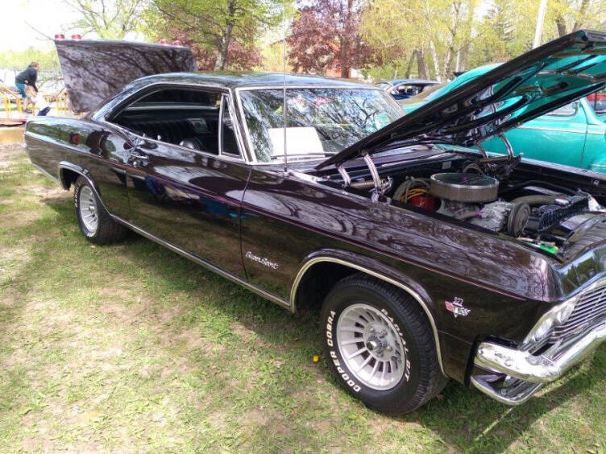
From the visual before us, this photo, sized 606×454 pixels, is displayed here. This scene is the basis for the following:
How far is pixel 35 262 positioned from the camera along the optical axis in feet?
13.4

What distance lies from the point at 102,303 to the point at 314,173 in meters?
1.94

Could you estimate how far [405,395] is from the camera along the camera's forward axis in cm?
220

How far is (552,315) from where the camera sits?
1774 millimetres

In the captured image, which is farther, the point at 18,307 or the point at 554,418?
the point at 18,307

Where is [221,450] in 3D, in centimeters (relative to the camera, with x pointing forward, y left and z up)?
(217, 38, -105)

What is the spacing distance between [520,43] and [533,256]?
29.4 m

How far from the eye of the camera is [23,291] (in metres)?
3.59

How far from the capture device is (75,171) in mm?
4290

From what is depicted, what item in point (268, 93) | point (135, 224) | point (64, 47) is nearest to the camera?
point (268, 93)

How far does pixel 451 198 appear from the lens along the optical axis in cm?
264

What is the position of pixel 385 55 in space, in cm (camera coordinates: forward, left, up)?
(2165, -389, 810)

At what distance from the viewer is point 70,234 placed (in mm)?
4745

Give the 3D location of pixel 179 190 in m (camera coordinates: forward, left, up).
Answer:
(3.12, 0.83, 0.25)

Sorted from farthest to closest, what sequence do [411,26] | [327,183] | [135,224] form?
[411,26] → [135,224] → [327,183]

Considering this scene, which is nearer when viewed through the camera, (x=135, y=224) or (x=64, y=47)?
(x=135, y=224)

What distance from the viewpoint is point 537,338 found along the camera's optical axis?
6.14 feet

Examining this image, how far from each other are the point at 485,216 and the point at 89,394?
7.92 ft

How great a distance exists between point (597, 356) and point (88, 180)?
13.6ft

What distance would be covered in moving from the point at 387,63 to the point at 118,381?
23.6m

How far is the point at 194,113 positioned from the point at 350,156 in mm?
2642

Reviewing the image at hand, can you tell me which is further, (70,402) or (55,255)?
(55,255)

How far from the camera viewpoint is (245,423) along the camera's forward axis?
233 centimetres
